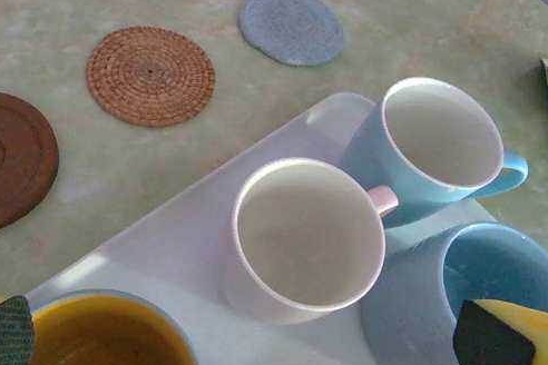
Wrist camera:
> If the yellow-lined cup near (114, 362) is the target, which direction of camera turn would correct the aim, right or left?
left
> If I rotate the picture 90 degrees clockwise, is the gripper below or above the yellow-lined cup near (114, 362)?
below
